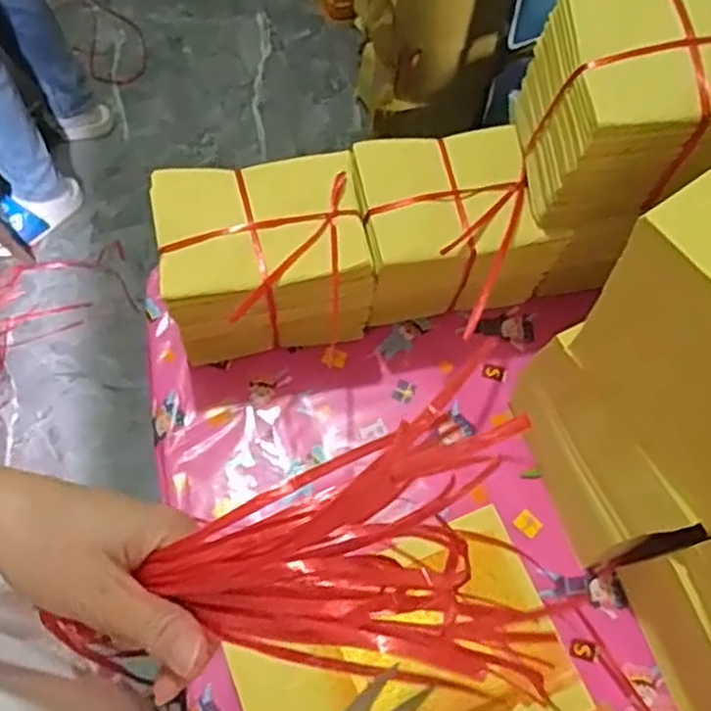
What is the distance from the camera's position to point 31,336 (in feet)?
4.853

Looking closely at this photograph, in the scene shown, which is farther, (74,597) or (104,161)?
(104,161)

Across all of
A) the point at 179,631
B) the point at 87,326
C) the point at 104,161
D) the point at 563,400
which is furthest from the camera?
the point at 104,161

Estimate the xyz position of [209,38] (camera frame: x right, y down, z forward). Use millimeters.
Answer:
(-343, -742, 1745)

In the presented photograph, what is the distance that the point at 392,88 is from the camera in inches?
59.38

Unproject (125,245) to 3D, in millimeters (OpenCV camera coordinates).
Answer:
(-483, -232, 1566)

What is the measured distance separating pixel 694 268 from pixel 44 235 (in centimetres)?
143.6

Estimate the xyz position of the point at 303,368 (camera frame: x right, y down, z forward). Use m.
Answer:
(-0.048, 0.012, 0.686)

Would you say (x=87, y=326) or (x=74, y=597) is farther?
(x=87, y=326)

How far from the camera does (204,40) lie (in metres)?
1.738

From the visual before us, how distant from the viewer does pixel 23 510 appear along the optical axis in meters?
0.305

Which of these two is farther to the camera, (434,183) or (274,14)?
(274,14)

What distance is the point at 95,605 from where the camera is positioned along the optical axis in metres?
0.305

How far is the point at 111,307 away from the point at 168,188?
0.980m

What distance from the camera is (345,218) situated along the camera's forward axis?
1.962ft

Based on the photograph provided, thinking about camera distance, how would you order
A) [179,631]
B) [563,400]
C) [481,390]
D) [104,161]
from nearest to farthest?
[179,631] < [563,400] < [481,390] < [104,161]

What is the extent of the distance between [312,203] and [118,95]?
1.323 metres

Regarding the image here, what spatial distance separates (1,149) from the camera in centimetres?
138.3

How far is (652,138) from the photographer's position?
1.667 feet

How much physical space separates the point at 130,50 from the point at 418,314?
137.7 cm

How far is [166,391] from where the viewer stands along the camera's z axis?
2.214 ft

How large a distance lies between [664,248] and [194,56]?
5.167ft

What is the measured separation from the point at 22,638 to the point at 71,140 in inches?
54.31
